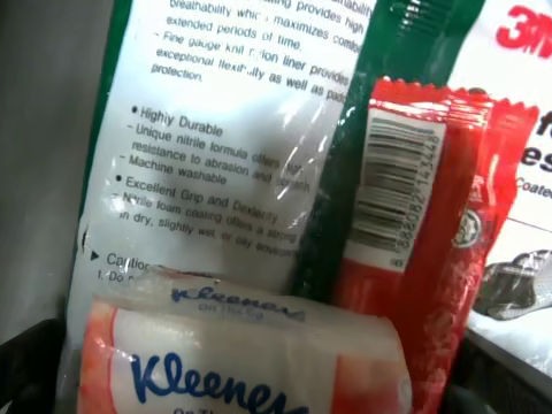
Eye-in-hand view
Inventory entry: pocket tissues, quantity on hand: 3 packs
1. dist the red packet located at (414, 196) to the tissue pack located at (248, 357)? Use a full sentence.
As the crow flies, the red packet located at (414, 196) to the tissue pack located at (248, 357) is 41 millimetres.
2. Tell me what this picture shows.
A Kleenex tissue pack and a red wrapper with a barcode lie on top of 3M packaging printed with text about a nitrile coating, with dark gripper parts at the lower edges.
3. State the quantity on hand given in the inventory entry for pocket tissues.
The quantity on hand is 3 packs.
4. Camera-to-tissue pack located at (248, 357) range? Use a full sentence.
The depth of the tissue pack located at (248, 357) is 57 millimetres.
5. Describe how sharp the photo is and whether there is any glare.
The photo is somewhat soft and blurry, with glare on the shiny plastic packaging.
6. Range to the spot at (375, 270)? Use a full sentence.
Measured from the camera, the spot at (375, 270) is 72 millimetres away.
